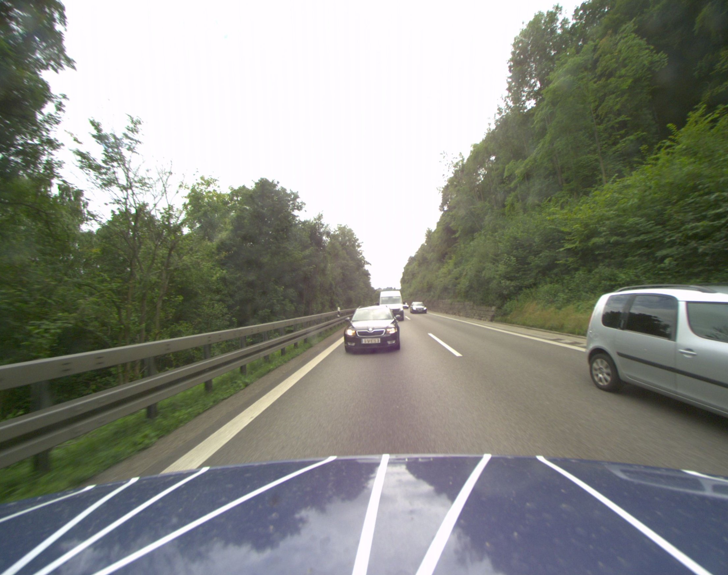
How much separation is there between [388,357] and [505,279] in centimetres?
1301

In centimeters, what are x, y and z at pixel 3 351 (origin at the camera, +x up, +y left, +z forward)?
(-180, 988, 899)

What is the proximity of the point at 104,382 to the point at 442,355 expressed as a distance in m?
7.35

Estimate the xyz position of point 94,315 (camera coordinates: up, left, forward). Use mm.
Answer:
(-950, 8711, 10445)

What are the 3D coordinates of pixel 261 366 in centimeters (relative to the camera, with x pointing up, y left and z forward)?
(-204, 262, 783)

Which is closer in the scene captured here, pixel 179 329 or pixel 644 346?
pixel 644 346

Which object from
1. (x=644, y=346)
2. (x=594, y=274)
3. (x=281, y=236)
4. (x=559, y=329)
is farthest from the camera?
(x=281, y=236)

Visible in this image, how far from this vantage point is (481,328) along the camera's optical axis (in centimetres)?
1563

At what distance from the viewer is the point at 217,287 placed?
17492 mm

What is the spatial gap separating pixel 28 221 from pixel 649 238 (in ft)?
71.6

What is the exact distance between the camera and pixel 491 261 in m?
21.5

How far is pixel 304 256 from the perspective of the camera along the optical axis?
25519 millimetres

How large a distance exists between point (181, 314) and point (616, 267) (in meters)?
20.0

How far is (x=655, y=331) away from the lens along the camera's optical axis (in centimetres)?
468

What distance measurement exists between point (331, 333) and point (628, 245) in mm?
14214

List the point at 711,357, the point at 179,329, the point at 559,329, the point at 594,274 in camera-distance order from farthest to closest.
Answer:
the point at 179,329, the point at 594,274, the point at 559,329, the point at 711,357

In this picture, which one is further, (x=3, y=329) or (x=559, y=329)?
(x=3, y=329)

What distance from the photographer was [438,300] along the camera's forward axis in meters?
41.1

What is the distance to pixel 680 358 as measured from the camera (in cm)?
333

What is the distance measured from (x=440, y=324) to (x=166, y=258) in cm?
1487

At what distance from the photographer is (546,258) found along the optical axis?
16936 mm

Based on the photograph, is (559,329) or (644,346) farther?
(559,329)

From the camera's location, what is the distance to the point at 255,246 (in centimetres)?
2068
